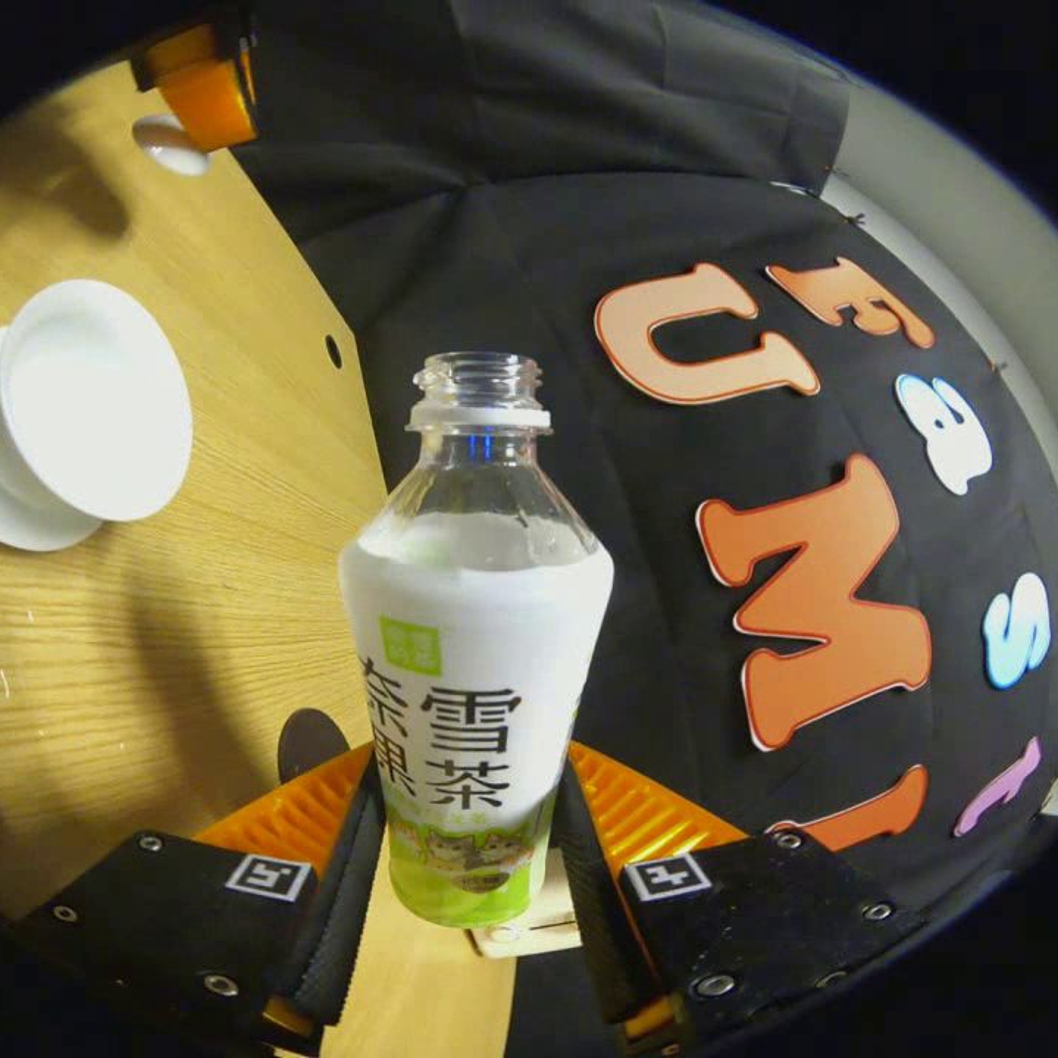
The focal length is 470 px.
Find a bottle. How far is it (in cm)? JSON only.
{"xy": [478, 563], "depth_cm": 8.1}
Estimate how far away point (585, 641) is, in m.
0.09
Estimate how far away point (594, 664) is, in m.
0.55
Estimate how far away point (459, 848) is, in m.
0.10
